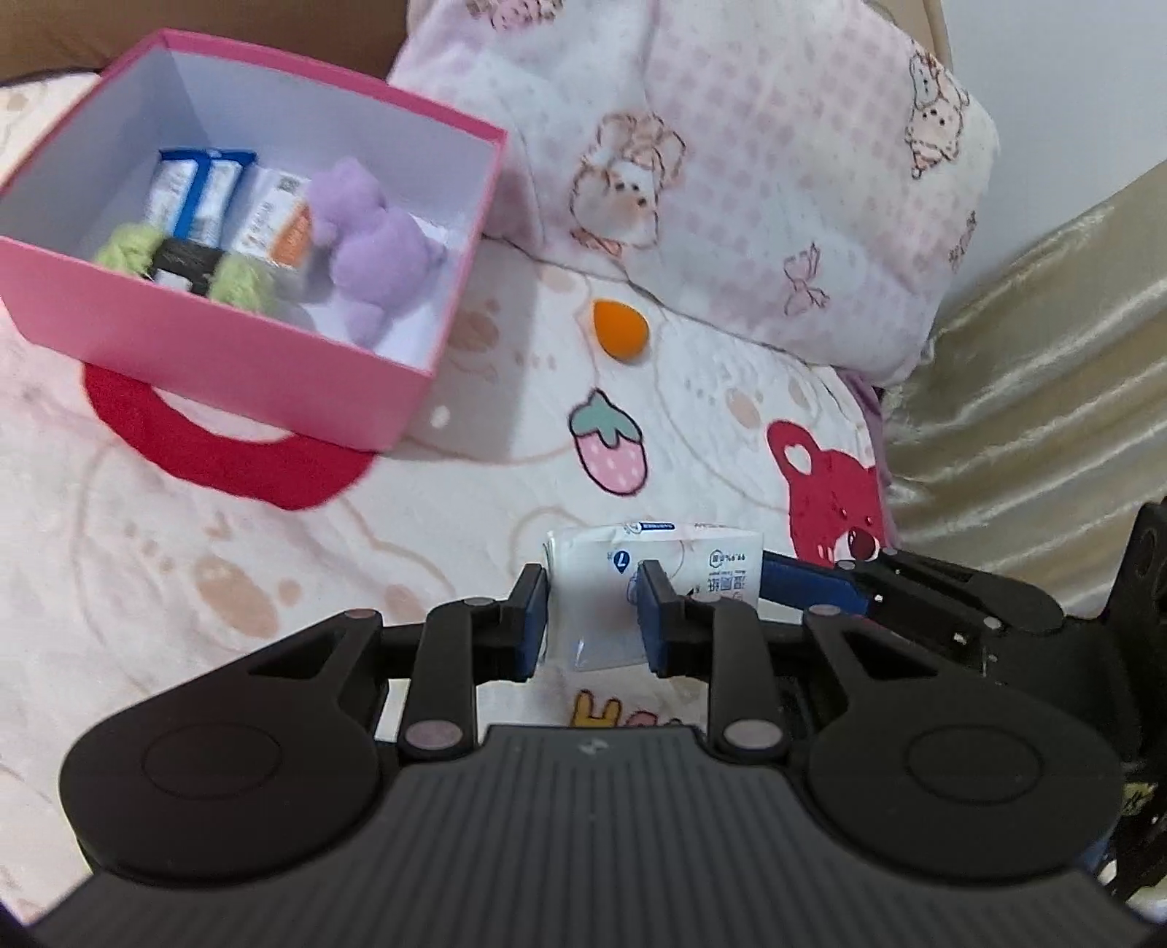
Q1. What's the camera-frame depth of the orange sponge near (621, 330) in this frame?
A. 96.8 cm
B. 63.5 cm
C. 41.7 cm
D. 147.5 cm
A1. C

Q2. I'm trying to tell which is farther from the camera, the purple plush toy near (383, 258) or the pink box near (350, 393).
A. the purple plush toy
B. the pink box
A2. A

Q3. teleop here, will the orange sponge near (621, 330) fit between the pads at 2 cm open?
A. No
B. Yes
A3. A

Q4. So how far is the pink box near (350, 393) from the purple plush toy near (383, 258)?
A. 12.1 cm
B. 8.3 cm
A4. A

